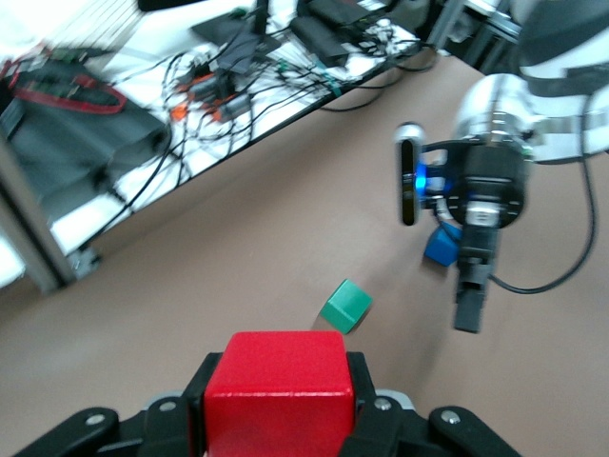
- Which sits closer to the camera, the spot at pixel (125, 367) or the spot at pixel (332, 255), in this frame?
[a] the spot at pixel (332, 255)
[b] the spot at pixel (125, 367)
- b
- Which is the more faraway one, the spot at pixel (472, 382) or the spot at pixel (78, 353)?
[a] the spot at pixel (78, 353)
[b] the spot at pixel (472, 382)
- b
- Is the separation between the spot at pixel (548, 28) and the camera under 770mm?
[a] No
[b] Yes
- b
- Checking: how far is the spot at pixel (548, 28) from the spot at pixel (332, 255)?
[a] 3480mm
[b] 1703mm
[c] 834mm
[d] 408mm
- d
